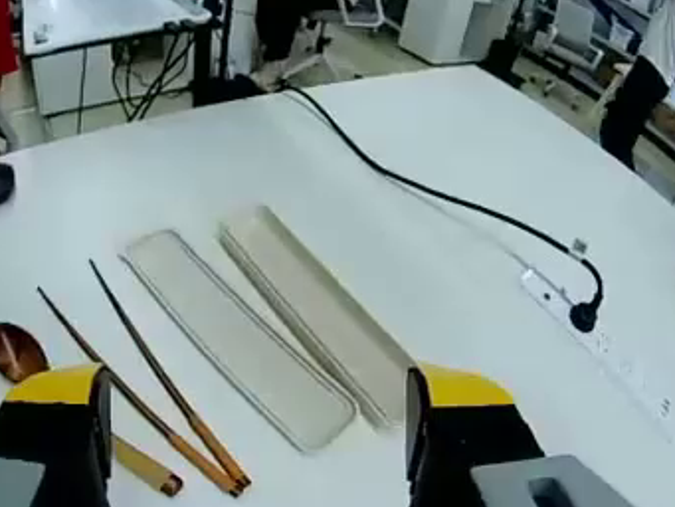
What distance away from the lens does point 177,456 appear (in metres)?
0.243

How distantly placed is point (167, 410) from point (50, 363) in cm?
9.8

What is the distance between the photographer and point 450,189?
21.21 inches

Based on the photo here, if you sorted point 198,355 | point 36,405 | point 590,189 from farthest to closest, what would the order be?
1. point 590,189
2. point 198,355
3. point 36,405

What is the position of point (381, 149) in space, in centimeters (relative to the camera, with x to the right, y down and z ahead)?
(6.3, -14.1, 56.7)

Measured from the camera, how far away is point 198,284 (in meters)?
0.344

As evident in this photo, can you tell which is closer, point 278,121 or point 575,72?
point 278,121

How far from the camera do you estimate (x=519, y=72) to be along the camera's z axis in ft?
12.507

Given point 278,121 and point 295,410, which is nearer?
point 295,410

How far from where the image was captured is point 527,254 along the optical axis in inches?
19.02

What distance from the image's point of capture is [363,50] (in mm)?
3051

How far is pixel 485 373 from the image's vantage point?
0.353 m

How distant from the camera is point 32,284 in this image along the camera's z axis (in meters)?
0.290

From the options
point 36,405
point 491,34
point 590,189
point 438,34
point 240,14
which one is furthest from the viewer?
point 491,34

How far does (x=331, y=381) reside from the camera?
31.4cm

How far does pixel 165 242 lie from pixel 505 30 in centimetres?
452.1

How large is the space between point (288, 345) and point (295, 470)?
0.102m

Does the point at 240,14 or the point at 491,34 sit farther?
the point at 491,34

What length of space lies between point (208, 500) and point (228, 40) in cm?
216.8

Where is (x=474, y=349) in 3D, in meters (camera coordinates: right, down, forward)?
(0.128, 0.090, 0.368)

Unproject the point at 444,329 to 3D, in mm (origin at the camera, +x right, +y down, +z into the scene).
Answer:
(100, 72, 378)

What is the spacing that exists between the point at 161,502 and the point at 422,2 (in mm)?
3623

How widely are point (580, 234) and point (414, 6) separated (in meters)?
3.214
